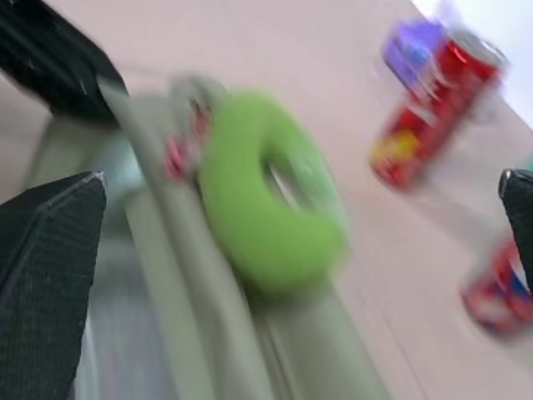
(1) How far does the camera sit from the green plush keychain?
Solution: About 17.8 centimetres
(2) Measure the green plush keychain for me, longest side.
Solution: About 7.0 centimetres
